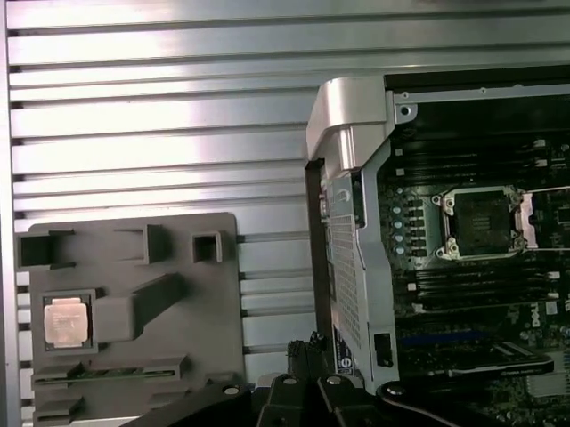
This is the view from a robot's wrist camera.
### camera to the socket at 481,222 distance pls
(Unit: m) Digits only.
0.366

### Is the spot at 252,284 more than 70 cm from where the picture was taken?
No.

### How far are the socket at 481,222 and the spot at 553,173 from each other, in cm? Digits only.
9.8

